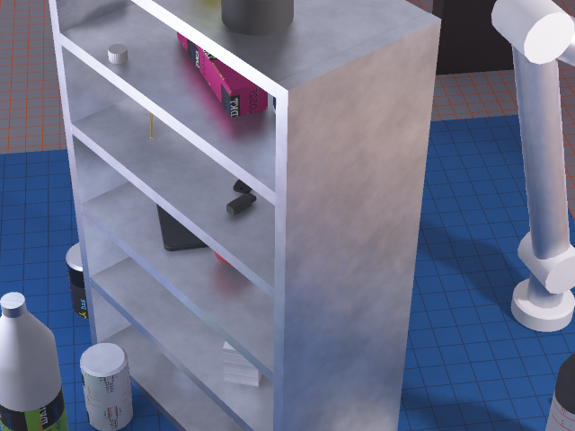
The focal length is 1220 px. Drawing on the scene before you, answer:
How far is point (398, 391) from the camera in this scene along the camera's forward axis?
1646mm

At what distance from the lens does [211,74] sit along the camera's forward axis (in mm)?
1409

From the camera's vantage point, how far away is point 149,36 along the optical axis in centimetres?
151.2

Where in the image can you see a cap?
[118, 54]

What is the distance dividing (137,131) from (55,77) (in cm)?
250.2

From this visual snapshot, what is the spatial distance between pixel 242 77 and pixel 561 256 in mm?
688

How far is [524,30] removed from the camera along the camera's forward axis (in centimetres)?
152.6

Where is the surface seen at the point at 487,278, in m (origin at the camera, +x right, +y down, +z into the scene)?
(0.330, 0.105, 2.014)

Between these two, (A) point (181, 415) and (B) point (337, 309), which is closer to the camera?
(B) point (337, 309)

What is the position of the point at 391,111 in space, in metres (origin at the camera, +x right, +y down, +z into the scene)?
(0.111, -0.111, 1.308)

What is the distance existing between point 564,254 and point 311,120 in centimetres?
74.4

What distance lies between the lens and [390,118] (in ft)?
4.306

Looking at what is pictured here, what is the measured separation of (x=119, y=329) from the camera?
6.175ft

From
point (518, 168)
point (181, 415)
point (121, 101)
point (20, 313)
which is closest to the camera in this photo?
point (20, 313)

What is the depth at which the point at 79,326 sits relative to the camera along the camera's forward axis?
1916mm

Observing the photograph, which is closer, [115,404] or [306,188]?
[306,188]

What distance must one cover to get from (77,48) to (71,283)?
0.511m

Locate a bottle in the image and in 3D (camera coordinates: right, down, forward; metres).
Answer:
(29, 372), at (-0.325, 0.197, 1.534)

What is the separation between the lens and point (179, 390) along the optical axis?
179.2cm
